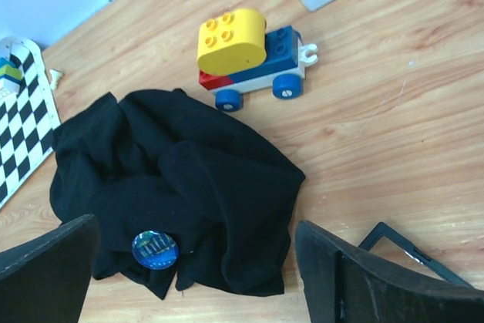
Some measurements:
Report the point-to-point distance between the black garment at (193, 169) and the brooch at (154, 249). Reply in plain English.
Roughly 0.086 m.
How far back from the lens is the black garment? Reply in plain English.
I'd estimate 0.279 m.
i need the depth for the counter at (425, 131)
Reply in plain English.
It's 0.253 m away.
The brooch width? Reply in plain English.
Probably around 0.043 m.
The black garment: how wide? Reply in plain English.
Approximately 0.196 m.
